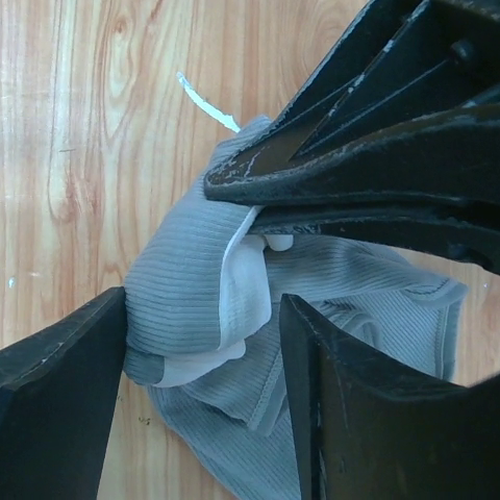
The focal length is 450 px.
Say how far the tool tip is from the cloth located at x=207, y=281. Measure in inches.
0.7
